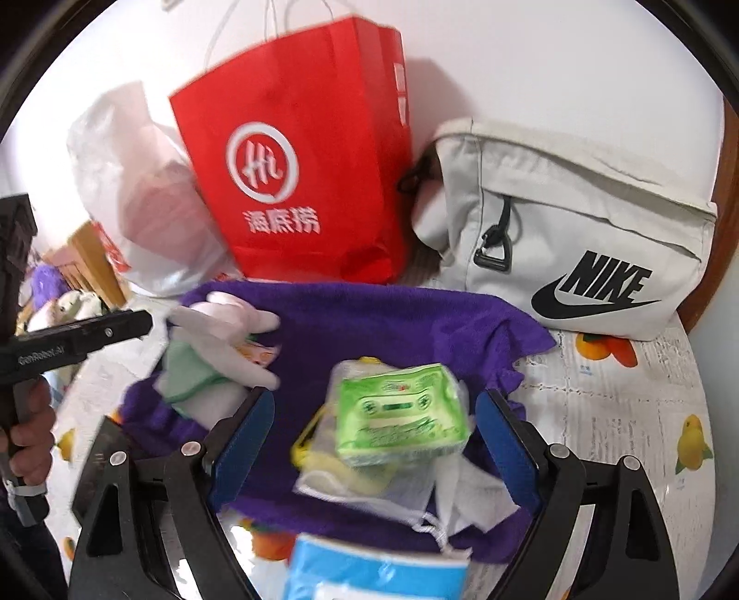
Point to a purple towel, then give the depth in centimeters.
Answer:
[406,322], 26.3 centimeters

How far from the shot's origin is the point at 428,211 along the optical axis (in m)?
0.258

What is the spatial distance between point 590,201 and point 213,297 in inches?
14.04

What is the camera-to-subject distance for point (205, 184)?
263 millimetres

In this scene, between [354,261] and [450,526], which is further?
[354,261]

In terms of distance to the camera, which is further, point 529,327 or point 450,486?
point 529,327

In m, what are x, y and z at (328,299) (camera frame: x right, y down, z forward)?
(-0.046, -0.014, 0.276)

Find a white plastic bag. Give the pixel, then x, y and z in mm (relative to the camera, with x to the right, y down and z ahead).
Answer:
(148,193), at (-283, -151, 246)

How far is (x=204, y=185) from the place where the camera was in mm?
265

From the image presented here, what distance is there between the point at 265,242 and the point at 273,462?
231mm

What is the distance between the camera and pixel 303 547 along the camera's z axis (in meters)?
0.105

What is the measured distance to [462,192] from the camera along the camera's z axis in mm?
220

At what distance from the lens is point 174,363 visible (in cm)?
19.5

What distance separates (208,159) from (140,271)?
19.3cm

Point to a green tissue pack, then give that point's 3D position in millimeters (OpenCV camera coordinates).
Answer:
(396, 415), at (12, 58, 156)

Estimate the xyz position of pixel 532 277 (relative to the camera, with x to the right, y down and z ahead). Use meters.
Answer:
(0.132, -0.031, 0.211)

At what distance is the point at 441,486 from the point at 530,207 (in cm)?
20.7

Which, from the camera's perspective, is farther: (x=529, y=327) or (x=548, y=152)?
(x=529, y=327)

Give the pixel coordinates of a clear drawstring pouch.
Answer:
(370, 479)

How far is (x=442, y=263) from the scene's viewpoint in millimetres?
293

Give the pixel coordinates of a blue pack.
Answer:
(374, 572)

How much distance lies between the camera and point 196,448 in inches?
2.55

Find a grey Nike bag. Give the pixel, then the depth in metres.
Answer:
(578, 231), 0.176 metres
